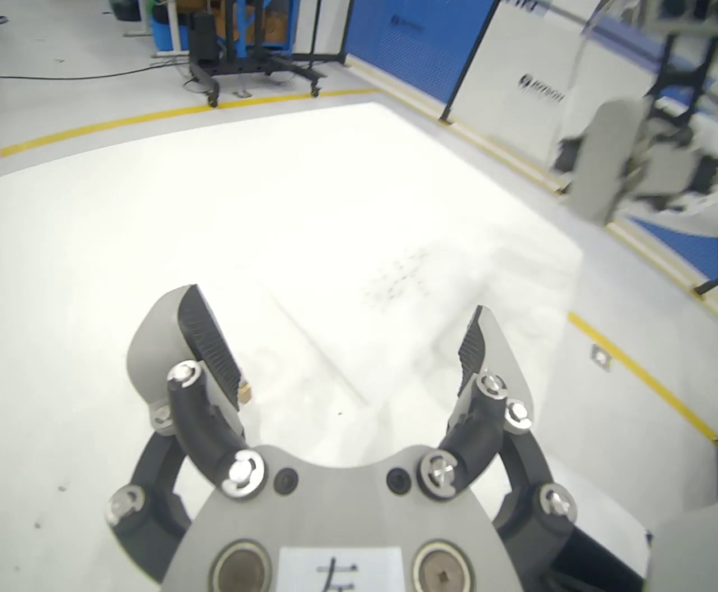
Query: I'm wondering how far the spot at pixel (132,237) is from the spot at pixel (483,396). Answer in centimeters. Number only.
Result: 33
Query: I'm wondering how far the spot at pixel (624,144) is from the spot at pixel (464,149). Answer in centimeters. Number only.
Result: 288
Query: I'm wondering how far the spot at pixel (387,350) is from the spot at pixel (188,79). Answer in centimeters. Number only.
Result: 271
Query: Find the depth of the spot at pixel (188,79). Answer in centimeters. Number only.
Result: 193
